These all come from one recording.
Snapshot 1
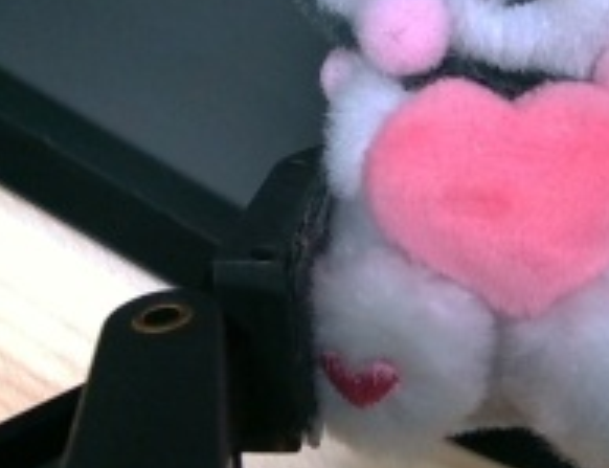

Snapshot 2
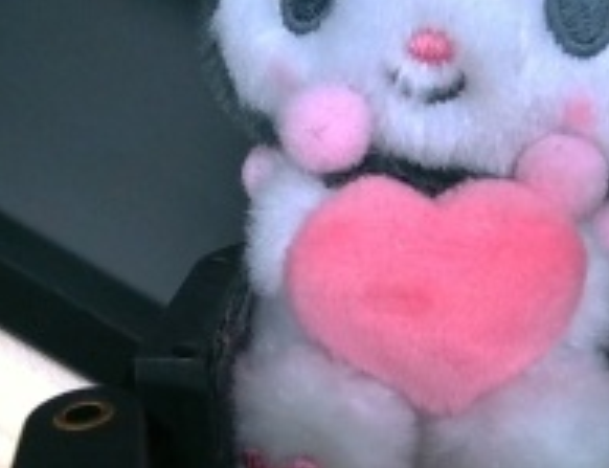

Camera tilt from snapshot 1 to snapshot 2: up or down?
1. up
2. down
1.

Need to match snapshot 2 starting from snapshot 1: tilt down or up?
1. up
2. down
1.

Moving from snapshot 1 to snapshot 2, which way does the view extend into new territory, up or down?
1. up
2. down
1.

